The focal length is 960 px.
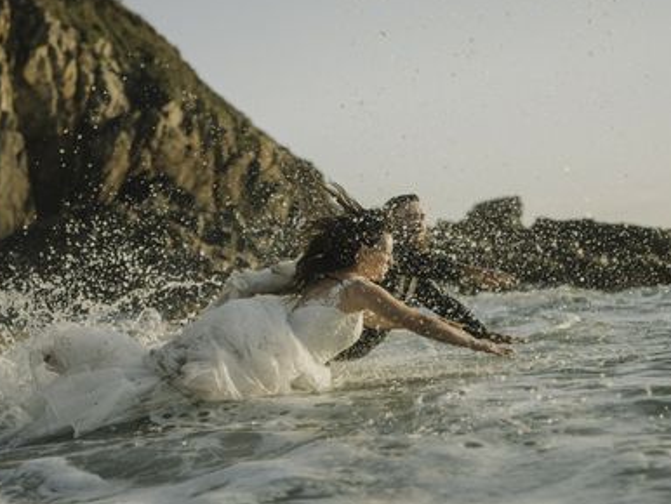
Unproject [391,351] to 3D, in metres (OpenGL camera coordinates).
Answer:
(0.54, -0.97, -9.32)

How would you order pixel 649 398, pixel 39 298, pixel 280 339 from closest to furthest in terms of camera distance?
1. pixel 649 398
2. pixel 280 339
3. pixel 39 298

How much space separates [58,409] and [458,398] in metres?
2.19

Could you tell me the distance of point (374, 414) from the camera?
4.83 meters

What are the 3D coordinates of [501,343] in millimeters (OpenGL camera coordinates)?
(1216, -674, -7187)

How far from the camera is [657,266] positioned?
29.7 metres

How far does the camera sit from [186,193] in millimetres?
27646

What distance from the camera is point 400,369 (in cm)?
728

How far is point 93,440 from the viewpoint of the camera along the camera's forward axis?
185 inches

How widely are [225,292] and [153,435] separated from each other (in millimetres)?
1912

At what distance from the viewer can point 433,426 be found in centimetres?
434

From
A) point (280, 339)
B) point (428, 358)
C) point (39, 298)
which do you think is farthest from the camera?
point (39, 298)

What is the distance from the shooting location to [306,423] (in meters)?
4.70

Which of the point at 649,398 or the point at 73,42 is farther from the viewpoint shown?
the point at 73,42

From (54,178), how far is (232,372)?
21768 mm

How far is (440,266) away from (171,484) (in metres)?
4.82

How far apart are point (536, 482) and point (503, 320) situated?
394 inches

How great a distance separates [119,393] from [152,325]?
4.22m

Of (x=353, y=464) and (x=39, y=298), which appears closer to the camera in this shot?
(x=353, y=464)

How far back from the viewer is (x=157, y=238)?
81.4 feet

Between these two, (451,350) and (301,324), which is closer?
(301,324)

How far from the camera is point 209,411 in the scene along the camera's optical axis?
5.27 metres

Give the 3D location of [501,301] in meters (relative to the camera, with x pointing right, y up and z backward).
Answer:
(3.59, -1.08, -21.26)
